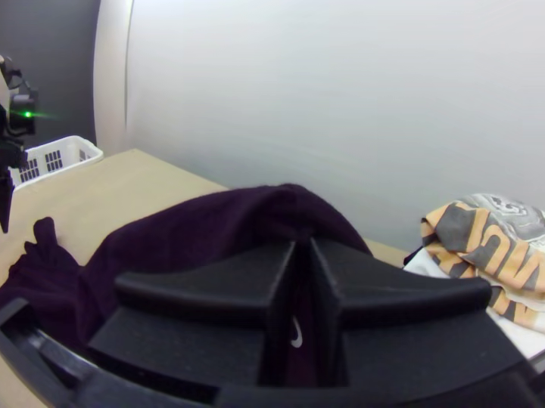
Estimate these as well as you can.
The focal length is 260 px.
(1) What's the extra depth of the spot at (178,41) beyond the spot at (440,23), in millimetres? No need to be exact.
Solution: 383 mm
(2) Please report the distance between the lens and the spot at (185,141). Report lengths in millimetres. No need to be exact.
Solution: 849 mm
(3) Find the distance between the spot at (415,180) and the camera. Report lengths in millimetres. No need to be exact.
Solution: 493 mm
(4) Estimate the depth separation of the spot at (298,19) relative to the spot at (427,367). Report lengths in millimetres. No need to be exact.
Solution: 458 mm
(5) Need depth of the spot at (275,94) from the camera. Report lengths in millimetres. No need to be exact.
Solution: 597 mm
